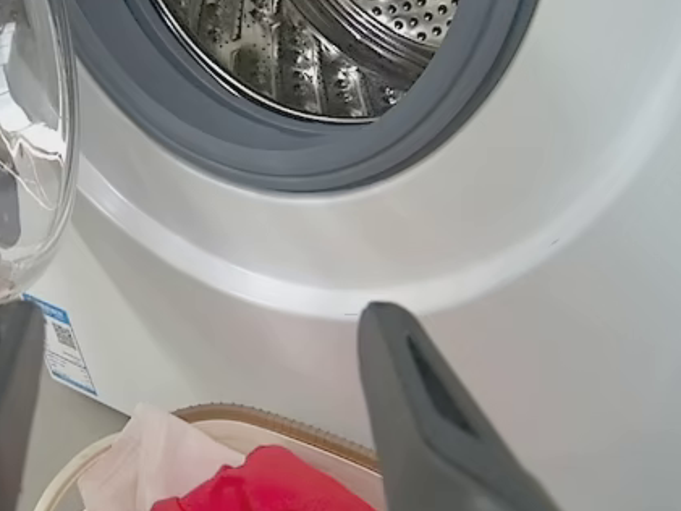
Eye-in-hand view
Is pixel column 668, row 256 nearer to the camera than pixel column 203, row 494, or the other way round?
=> pixel column 668, row 256
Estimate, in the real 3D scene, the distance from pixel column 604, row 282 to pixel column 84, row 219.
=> around 38.0 centimetres
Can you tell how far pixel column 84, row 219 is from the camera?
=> around 60.2 centimetres
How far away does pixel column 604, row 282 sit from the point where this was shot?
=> around 40.6 centimetres
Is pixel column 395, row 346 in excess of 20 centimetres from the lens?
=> no
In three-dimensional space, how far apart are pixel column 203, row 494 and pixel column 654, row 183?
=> around 28.3 centimetres
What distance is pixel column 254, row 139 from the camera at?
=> around 51.5 centimetres
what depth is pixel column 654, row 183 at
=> around 36.9 centimetres
